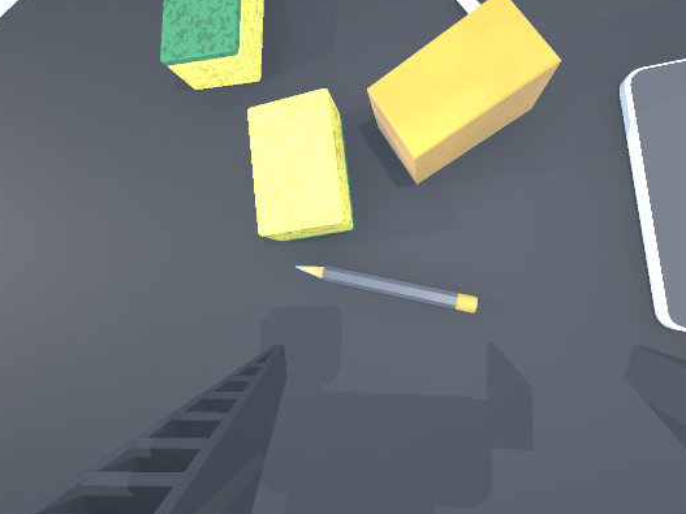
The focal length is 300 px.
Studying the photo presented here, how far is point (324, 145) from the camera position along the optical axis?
0.189 meters

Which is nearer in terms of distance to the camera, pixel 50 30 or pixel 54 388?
pixel 54 388

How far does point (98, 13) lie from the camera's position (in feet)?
0.981

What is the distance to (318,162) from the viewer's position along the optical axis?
190mm

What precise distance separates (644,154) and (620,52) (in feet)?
0.226

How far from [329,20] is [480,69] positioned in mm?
139

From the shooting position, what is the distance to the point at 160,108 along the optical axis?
27.1 cm

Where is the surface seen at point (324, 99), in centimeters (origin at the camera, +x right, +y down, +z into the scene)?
(-1.0, -9.8, 19.2)

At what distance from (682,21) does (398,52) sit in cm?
16.9

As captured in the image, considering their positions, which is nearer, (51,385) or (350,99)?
(350,99)

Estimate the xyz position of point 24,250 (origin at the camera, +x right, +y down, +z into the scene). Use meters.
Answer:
(-0.297, -0.006, 0.302)

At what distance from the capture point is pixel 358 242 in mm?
216

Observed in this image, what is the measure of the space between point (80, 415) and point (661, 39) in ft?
1.651

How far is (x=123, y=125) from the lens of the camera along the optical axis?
281mm

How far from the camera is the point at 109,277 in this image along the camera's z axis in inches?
10.72

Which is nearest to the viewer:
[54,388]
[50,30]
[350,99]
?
[350,99]

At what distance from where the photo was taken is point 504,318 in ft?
0.612
